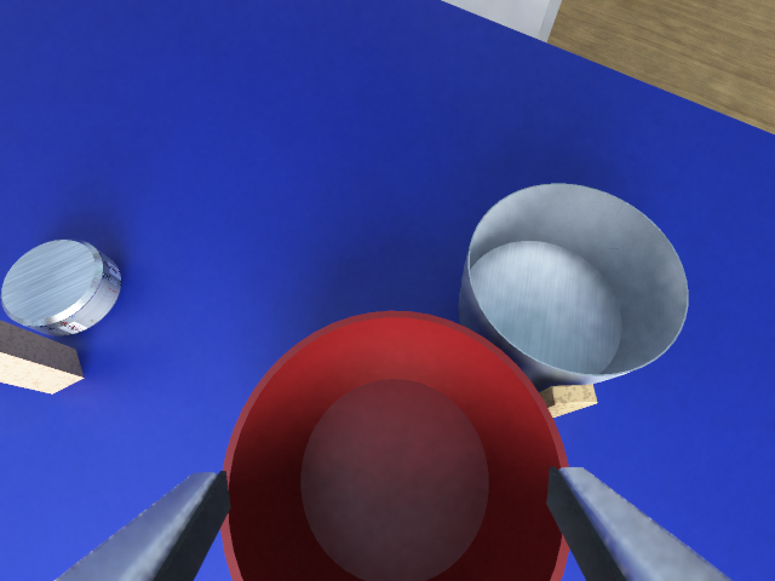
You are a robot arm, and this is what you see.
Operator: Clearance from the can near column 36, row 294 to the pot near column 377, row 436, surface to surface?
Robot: 0.196 metres
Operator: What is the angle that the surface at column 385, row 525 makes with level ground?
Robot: 0°
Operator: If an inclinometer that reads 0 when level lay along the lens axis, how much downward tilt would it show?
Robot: 66°
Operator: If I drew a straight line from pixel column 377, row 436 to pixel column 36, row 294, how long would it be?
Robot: 0.311 metres
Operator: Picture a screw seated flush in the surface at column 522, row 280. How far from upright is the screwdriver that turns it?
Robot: 0°
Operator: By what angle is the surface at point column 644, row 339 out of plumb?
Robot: 4°
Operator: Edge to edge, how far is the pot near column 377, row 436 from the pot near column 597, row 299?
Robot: 0.010 metres
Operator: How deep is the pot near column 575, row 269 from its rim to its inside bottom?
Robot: 0.077 metres
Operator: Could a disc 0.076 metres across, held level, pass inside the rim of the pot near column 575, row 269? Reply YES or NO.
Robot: YES
